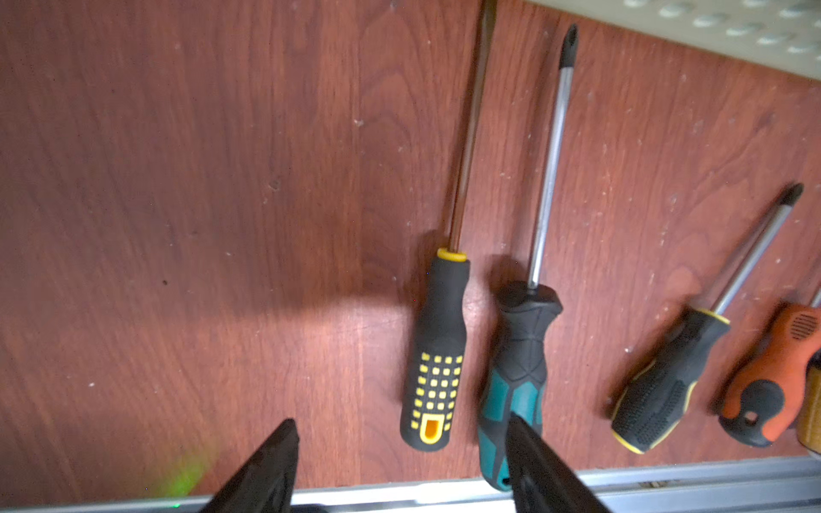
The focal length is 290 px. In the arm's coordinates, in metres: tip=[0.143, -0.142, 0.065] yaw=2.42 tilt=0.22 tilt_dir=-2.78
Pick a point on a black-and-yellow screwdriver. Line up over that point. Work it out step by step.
Black-and-yellow screwdriver: pixel (437, 351)
Where the gripper would land: (390, 331)
Offset right in the image ~ 0.021 m
Offset up in the image ~ 0.000 m
Image right, in the arm's axes = (cos(yaw), sin(yaw)) = (cos(2.42), sin(2.42)) = (-0.751, 0.661)
Image up, in the arm's axes = (-sin(yaw), cos(yaw)) = (-0.661, -0.751)
Move = offset right * image right + offset up * image up = 0.021 * (-0.751, 0.661) + 0.000 * (-0.661, -0.751) = (-0.016, 0.014) m
Goal = tip + move = (0.143, -0.142) + (-0.016, 0.014) = (0.127, -0.128) m
Length of the move = sqrt((-0.016)**2 + 0.014**2) = 0.021 m
Already lined up (within 0.02 m)? 0.021 >= 0.02, so no
